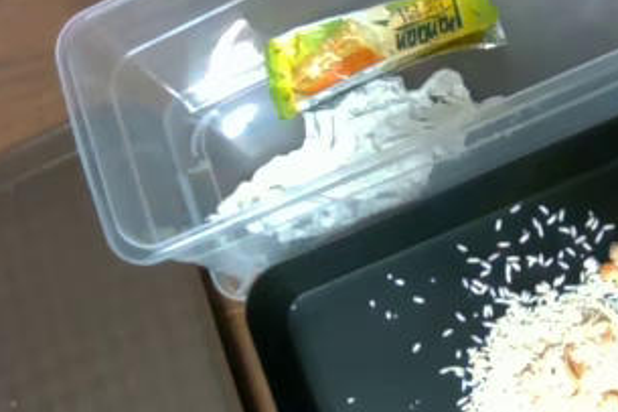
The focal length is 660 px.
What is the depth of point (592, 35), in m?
0.380
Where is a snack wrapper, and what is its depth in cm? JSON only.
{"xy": [333, 53], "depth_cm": 36.6}
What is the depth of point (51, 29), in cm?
43.9
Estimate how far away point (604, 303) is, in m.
0.350
